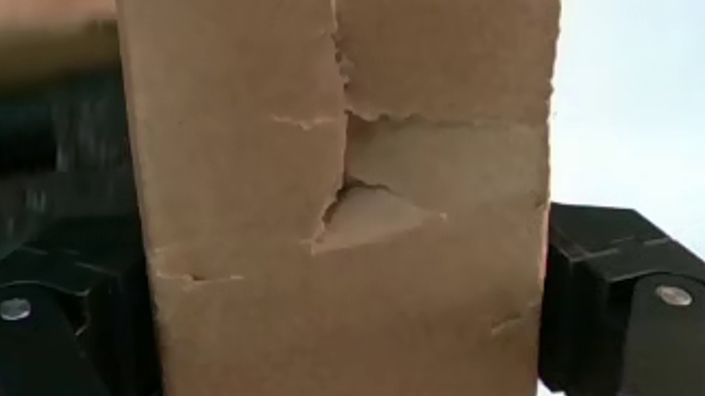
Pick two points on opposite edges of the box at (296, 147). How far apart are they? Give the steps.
Physical span ≈ 5.4 cm
Edges: (135, 164), (547, 121)
Span in the image = √((547 - 135)² + (164 - 121)²) = 414 px
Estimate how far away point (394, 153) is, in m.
0.124
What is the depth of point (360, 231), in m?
0.128
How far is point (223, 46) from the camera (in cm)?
11.8
